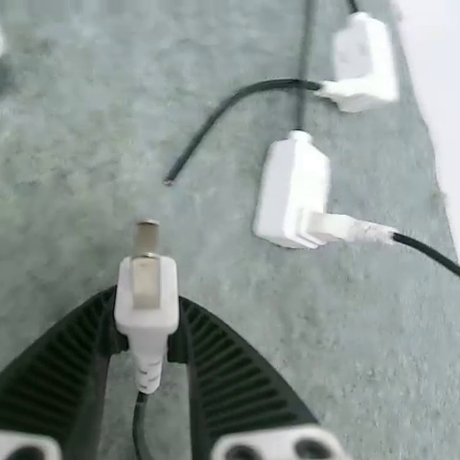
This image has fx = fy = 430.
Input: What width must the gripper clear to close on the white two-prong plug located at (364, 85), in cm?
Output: 3.8 cm.
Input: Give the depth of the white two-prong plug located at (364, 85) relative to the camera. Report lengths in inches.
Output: 9.7 in.
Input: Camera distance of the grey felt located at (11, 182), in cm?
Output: 13.2 cm.
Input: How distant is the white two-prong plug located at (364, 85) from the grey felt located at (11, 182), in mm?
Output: 206 mm.
